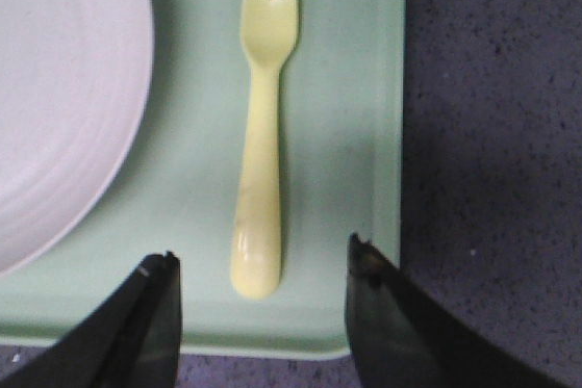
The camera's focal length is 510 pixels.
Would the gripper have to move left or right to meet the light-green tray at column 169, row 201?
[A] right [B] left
B
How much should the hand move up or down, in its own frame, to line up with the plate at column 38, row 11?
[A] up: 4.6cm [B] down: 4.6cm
A
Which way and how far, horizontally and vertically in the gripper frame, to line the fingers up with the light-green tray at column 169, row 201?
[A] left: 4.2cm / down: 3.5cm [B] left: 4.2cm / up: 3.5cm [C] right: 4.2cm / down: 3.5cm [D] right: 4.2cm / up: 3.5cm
A
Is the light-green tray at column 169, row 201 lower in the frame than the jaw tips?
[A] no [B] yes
A
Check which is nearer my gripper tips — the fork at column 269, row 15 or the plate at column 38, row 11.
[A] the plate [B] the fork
B
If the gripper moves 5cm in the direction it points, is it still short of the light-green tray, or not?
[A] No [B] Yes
B
